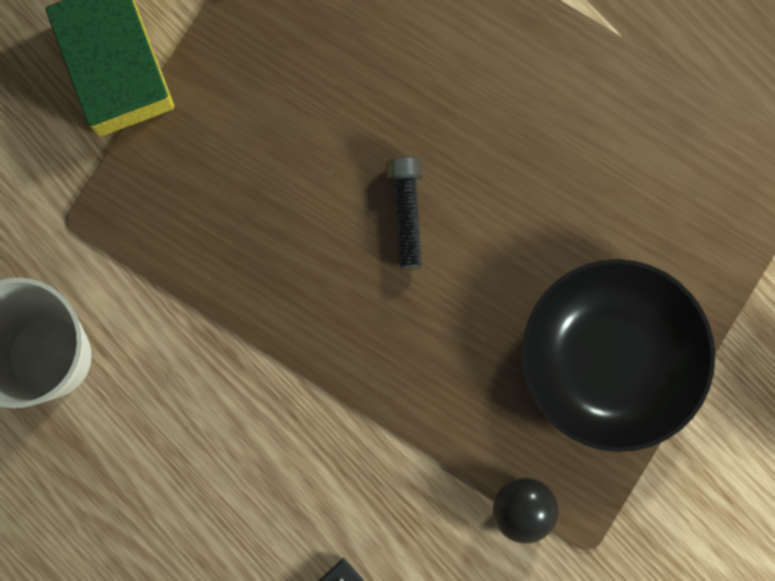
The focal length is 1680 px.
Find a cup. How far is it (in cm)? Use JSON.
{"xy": [39, 344], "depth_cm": 112.5}
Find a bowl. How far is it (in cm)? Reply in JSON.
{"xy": [618, 355], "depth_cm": 111.8}
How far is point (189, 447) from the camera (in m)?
1.119
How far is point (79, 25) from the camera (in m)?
1.115
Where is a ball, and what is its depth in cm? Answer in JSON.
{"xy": [525, 510], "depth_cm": 106.7}
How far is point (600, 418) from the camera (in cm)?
110.8
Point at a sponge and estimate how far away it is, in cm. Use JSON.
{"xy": [109, 62], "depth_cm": 111.1}
